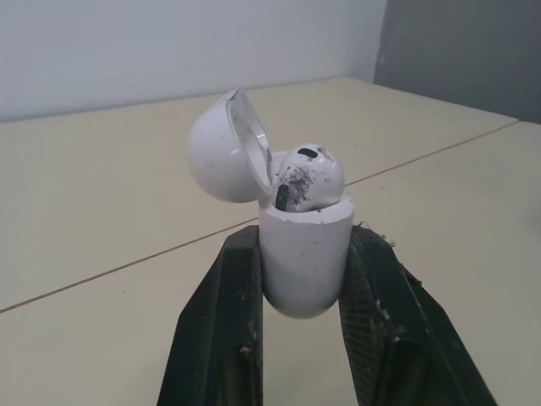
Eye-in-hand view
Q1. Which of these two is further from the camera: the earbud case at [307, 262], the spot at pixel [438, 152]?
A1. the spot at pixel [438, 152]

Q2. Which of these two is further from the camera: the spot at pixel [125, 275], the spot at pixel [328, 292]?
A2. the spot at pixel [125, 275]

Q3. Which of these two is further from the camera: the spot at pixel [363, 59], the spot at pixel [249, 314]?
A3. the spot at pixel [363, 59]

